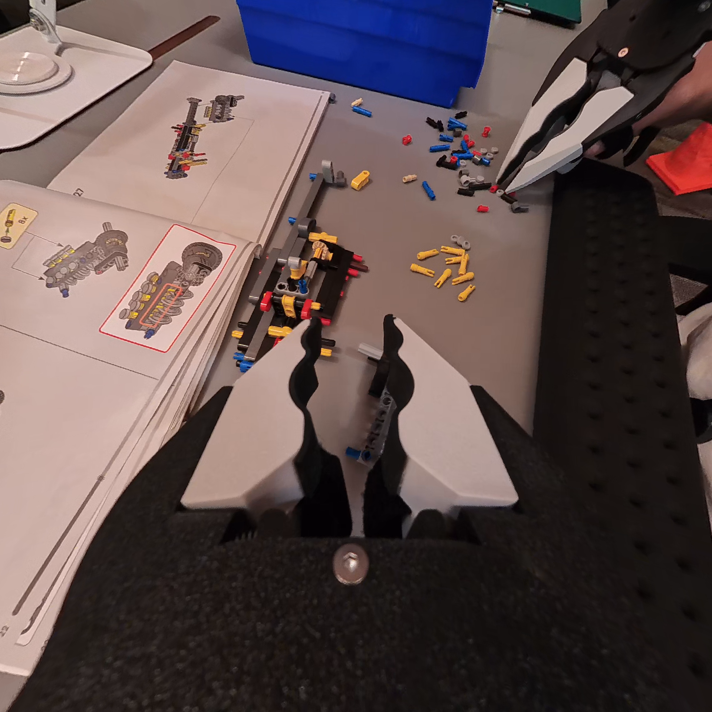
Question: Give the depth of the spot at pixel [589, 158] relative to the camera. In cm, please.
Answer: About 32.4 cm.

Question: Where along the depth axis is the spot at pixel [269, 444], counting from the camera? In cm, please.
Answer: About 7.5 cm.

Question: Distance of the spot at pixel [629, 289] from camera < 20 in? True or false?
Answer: True.

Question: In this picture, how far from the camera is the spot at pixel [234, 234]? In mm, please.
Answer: About 249 mm.

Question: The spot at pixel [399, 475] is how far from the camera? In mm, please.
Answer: About 72 mm.

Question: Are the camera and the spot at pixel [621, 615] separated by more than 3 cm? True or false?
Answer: True.

